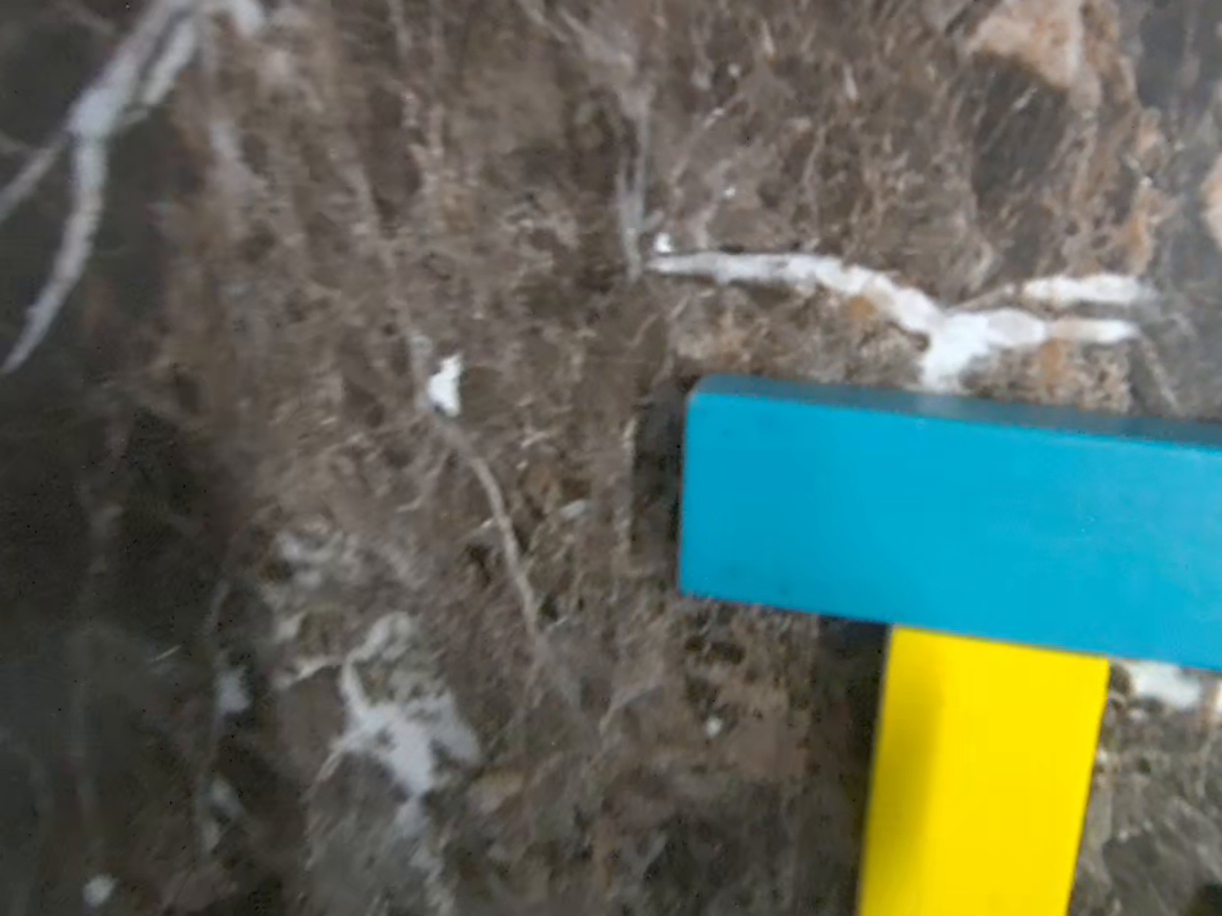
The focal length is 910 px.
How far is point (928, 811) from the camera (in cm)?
13.6
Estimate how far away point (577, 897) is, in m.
0.169
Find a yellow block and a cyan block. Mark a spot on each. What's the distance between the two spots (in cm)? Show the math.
Yellow block: at (986, 745), depth ≈ 13.2 cm
Cyan block: at (1075, 530), depth ≈ 12.2 cm
Offset in the image plane ≈ 3.2 cm
Depth offset = 13.2 - 12.2 = 1.0 cm
Total distance = √(offset in the image plane² + depth offset²) = √(3.2² + 1.0²) = 3.4 cm
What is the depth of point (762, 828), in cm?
15.8
